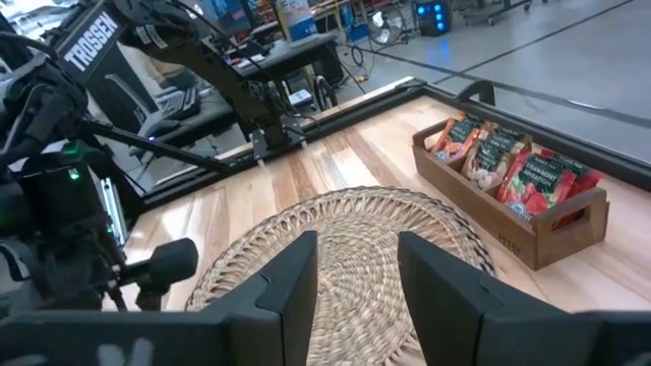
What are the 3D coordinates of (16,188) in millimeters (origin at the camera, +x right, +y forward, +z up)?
(-235, 248, -3)

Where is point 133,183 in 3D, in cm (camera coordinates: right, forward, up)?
(-44.2, 75.2, 0.3)

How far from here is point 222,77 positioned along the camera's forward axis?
59.8 cm

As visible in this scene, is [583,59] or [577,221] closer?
[577,221]

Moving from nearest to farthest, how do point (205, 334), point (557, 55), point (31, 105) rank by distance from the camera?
1. point (205, 334)
2. point (31, 105)
3. point (557, 55)

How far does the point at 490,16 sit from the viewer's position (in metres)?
4.495

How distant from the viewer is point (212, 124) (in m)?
1.071

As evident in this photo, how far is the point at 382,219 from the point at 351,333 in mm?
174

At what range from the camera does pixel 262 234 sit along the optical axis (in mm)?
517

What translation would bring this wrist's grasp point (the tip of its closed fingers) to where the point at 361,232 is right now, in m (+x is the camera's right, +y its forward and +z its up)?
(0.036, 0.337, -0.046)

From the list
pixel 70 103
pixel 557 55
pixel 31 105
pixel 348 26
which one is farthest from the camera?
pixel 348 26

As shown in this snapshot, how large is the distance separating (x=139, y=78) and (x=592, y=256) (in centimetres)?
376.0

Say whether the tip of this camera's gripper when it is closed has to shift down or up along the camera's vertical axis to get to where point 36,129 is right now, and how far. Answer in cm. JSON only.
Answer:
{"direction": "up", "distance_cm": 6.2}

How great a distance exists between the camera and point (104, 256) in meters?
0.286

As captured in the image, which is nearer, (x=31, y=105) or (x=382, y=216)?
(x=31, y=105)

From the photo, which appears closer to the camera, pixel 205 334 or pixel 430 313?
pixel 205 334

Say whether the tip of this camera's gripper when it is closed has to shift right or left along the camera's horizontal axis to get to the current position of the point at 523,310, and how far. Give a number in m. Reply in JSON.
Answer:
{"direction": "right", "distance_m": 0.024}

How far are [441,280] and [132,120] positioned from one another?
11.440 feet

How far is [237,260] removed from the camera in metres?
0.483

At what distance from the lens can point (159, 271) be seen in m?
0.319

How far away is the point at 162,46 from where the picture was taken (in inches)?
18.79

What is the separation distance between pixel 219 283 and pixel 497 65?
345.3cm

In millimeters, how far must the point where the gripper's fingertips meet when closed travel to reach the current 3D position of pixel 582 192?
284

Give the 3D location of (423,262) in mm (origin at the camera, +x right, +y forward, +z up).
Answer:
(24, 83, -20)

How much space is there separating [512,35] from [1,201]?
4512 mm

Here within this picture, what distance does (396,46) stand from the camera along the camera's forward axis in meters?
5.092

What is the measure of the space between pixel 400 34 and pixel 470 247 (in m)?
5.458
